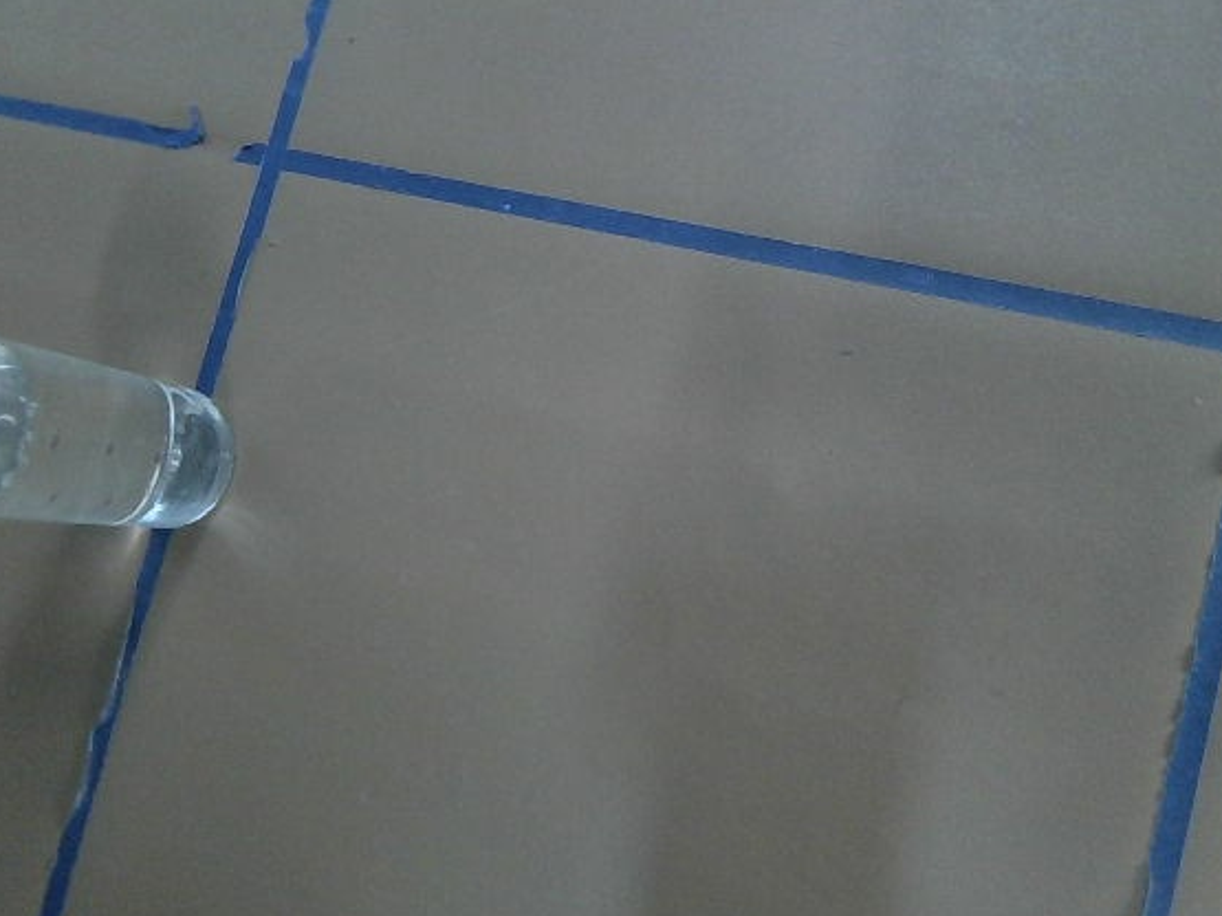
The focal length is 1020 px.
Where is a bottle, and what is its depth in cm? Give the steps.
Pixel: (62, 437)
Opposite edges: (83, 521), (95, 363)
Apparent span = √((95 - 83)² + (521 - 363)²) = 158 px
Physical span ≈ 5.7 cm
Distance from the camera = focal length · physical span / apparent span = 1020 · 5.7 / 158 = 36.8 cm
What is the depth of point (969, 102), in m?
0.382
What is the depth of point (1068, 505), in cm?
35.7
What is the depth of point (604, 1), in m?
0.420
